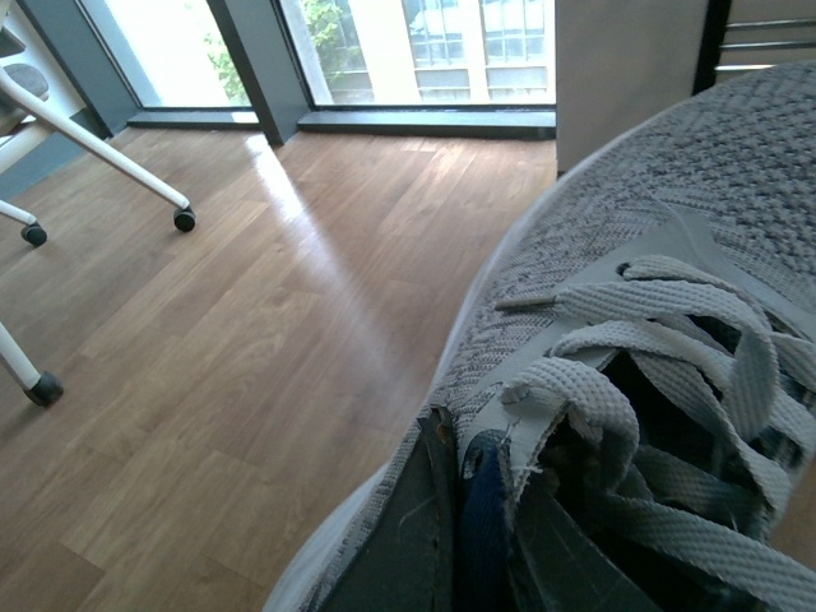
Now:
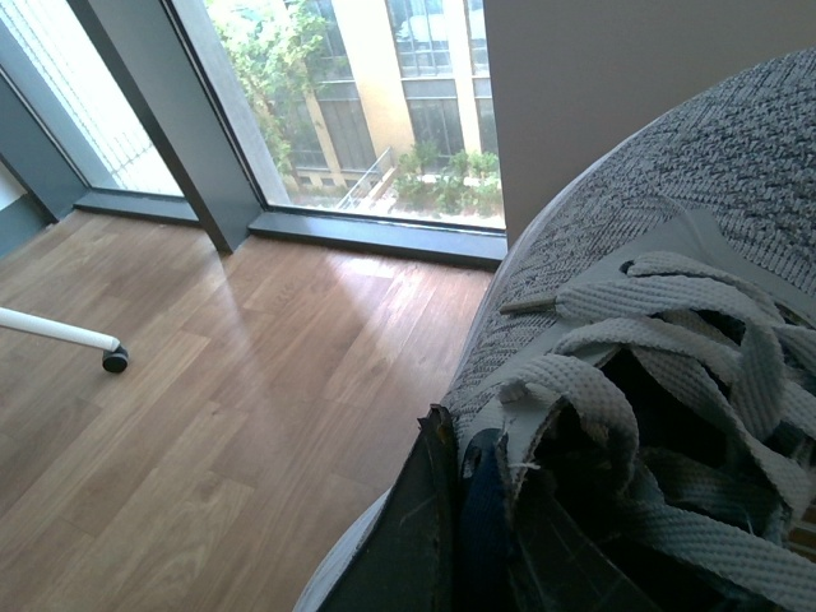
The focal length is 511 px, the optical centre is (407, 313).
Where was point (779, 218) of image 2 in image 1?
moved
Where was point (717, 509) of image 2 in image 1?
on the gripper
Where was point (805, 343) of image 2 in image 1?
on the gripper
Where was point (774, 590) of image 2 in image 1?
on the gripper
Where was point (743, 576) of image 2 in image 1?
on the gripper
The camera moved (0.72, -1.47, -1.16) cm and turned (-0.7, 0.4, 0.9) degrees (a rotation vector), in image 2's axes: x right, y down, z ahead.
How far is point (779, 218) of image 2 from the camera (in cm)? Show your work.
In image 1: it moved, so can't triangulate
Depth ≈ 10.1 cm
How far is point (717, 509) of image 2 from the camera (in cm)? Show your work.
In image 1: it moves with the camera, so can't triangulate
Depth ≈ 8.6 cm
